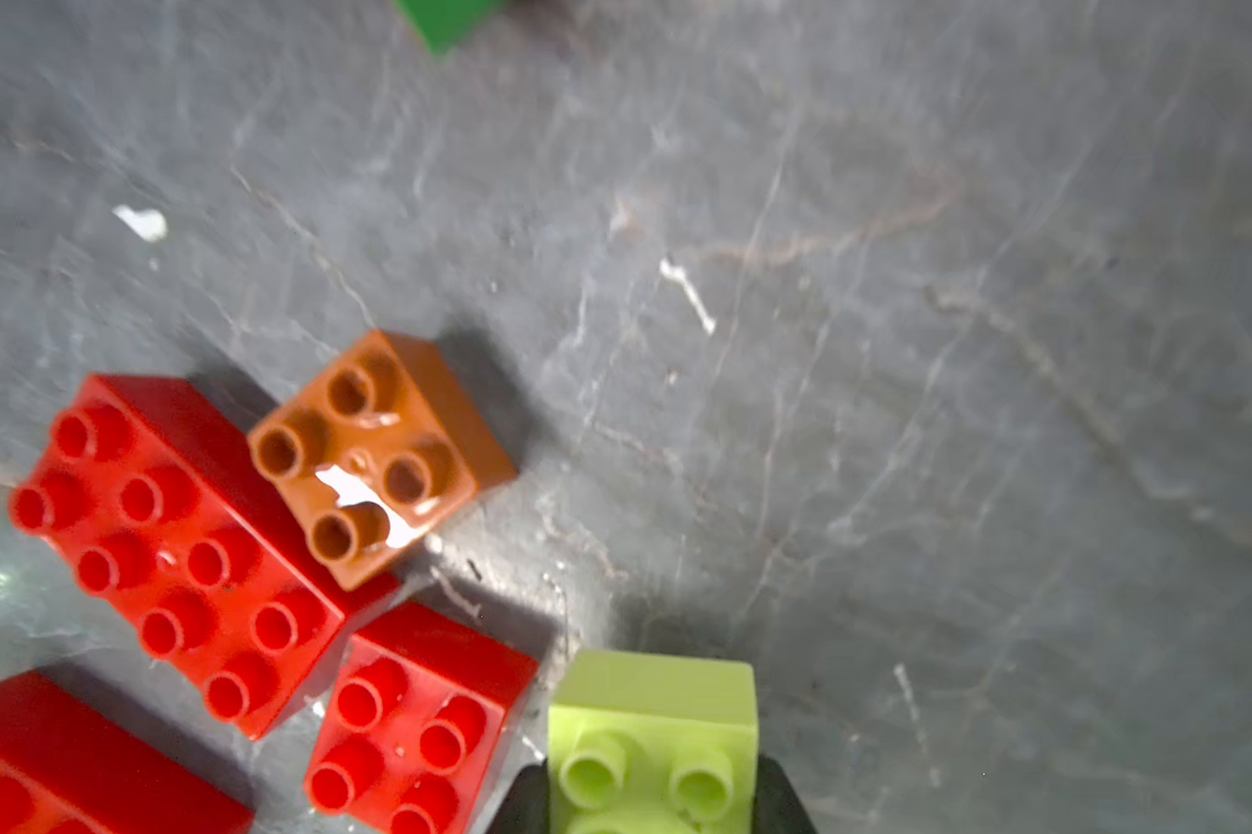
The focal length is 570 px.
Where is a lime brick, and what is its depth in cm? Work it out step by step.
Location: (656, 708)
Edge pixels: (553, 783), (753, 797)
Apparent size = √((753 − 553)² + (797 − 783)²) = 200 px
Actual size ≈ 2.9 cm
Distance = focal length × actual size / apparent size = 570 × 2.9 / 200 = 8.3 cm
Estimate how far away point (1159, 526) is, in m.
0.102
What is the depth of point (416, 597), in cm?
12.0
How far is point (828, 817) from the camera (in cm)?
11.4
